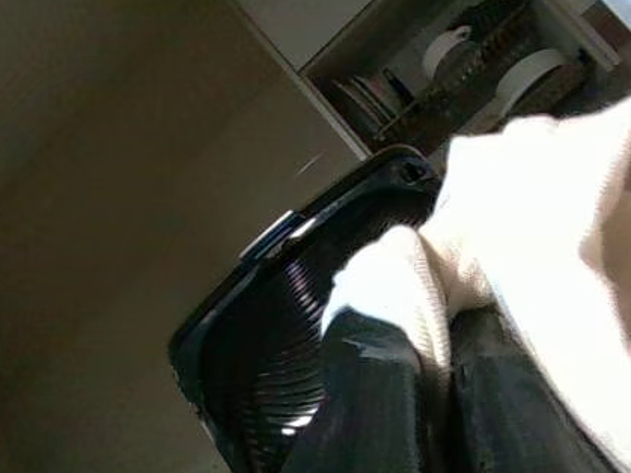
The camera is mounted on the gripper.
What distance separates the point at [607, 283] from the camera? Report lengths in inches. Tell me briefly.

It's roughly 2.8 inches from the lens.

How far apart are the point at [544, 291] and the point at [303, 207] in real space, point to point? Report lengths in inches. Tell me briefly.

Best guess: 35.6 inches.

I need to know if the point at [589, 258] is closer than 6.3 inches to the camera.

yes

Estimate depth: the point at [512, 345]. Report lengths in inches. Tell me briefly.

Roughly 2.9 inches.

